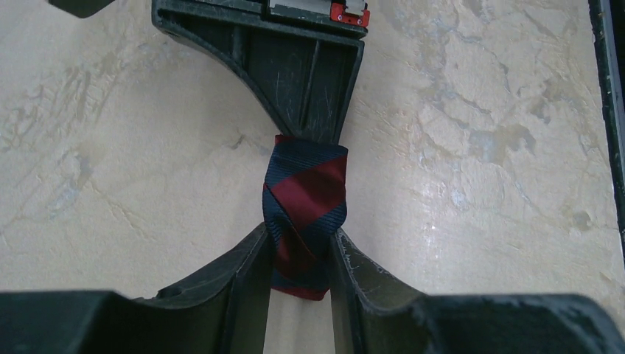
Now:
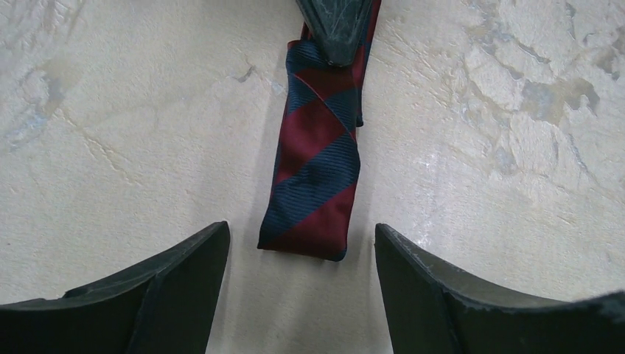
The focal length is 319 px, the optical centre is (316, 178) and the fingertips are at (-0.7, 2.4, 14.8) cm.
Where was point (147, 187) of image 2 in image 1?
[159, 241]
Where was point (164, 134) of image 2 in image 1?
[172, 196]
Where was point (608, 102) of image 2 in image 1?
[543, 142]
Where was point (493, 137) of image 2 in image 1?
[447, 179]
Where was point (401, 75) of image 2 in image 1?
[365, 133]
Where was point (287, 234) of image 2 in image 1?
[282, 279]
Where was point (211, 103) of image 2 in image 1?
[210, 168]
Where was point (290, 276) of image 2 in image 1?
[281, 311]
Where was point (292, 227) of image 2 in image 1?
[285, 273]
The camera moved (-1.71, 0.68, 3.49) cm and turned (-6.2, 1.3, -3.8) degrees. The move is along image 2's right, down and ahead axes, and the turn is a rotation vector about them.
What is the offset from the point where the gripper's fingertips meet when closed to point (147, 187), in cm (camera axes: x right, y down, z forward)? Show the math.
Same point in image 1: (159, 241)
Lens distortion: small
With the camera's turn undone = (159, 241) rotated by (6.2, -1.3, 3.8) degrees = (149, 196)
Disparity in y = 196 - 187 = 9 px, too small to triangulate
Depth ≈ 16.3 cm
Right of the camera = (x - centre x) * depth / focal length = (147 - 316) * 16.3 / 319 = -8.6 cm
Down from the camera = (y - centre y) * depth / focal length = (187 - 178) * 16.3 / 319 = 0.5 cm
From the fingertips = (right, down, depth) - fingertips = (-8.6, 0.5, 16.3) - (-0.7, 2.4, 14.8) = (-7.9, -1.9, 1.5) cm
If I closed now, would that point be between the fingertips? no
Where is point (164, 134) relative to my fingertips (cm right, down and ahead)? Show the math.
Same point in image 1: (172, 196)
Lens distortion: small
With the camera's turn undone = (172, 196) rotated by (6.2, -1.3, 3.8) degrees = (163, 152)
Disparity in y = 152 - 134 = 18 px
Pixels from centre = 152 - 178 = -26 px
Depth = (focal length * move down - pixels from centre * move ahead) / disparity = (319 * 0.68 - (-26) * 3.49) / 18 = (216.92 - (-90.74)) / 18 = 307.66 / 18 = 17.1 cm
Right of the camera = (x - centre x) * depth / focal length = (164 - 316) * 17.1 / 319 = -8.1 cm
Down from the camera = (y - centre y) * depth / focal length = (134 - 178) * 17.1 / 319 = -2.4 cm
From the fingertips = (right, down, depth) - fingertips = (-8.1, -2.4, 17.1) - (-0.7, 2.4, 14.8) = (-7.4, -4.8, 2.3) cm
If I closed now, would that point be between the fingertips? no
